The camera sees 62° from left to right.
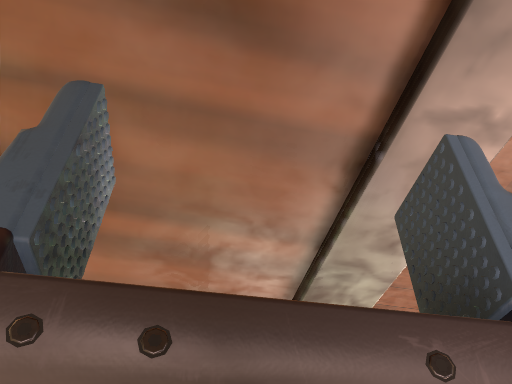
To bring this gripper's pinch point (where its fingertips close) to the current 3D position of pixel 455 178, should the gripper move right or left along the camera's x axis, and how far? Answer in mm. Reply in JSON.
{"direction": "right", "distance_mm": 49}

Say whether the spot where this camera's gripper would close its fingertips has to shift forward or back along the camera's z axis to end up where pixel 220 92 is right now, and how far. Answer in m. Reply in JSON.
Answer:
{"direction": "forward", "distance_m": 0.045}

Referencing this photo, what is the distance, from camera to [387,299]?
69.48 inches

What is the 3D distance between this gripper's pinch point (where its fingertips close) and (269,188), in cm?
8.5

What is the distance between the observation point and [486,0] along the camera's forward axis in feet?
0.45

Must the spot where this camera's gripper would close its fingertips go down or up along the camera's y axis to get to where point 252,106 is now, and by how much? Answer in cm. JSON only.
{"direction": "up", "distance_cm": 2.6}

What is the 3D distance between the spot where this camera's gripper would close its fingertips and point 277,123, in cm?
5.9

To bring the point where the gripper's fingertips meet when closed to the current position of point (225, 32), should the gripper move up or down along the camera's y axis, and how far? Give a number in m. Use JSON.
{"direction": "up", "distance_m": 0.049}

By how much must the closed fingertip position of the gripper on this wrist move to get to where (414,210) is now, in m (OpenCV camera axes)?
(0.046, 0.016, 0.004)

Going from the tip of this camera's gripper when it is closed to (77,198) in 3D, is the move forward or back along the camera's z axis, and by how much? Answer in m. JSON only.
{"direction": "back", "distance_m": 0.029}

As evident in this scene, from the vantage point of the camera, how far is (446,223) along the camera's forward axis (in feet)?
0.38

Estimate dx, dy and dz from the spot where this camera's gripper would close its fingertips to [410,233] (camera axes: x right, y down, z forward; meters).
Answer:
(0.045, 0.023, 0.004)

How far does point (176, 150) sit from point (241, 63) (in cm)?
5.4

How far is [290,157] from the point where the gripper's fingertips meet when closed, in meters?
0.07

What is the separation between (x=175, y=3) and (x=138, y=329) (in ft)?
0.41

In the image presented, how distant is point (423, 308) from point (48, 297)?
0.10 meters

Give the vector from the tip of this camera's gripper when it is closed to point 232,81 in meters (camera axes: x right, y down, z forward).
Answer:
(-0.014, -0.034, 0.041)

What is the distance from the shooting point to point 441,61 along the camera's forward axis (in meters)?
0.15

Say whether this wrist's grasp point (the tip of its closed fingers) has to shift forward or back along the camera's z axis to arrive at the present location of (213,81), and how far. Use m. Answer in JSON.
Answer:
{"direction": "forward", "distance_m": 0.041}

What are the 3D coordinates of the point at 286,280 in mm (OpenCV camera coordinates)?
(20, 57, 276)
